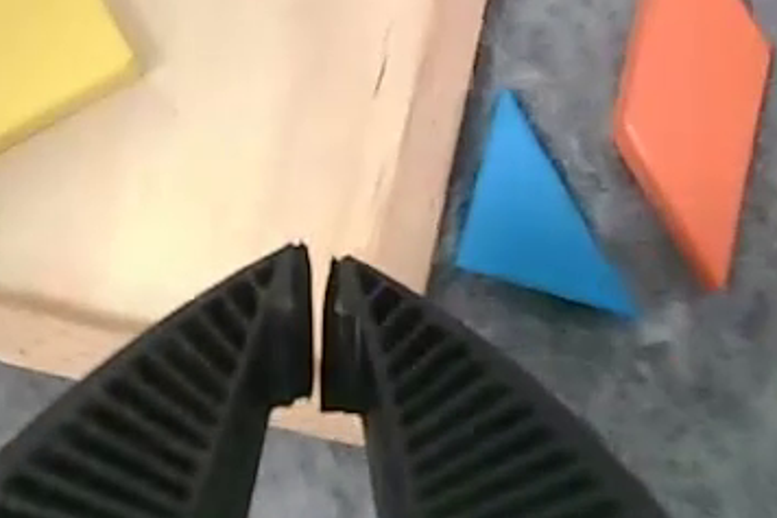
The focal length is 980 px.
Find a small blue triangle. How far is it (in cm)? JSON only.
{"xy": [527, 234], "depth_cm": 18.0}
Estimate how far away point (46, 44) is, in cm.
18.0
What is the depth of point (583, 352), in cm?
18.5
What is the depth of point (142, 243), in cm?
18.3
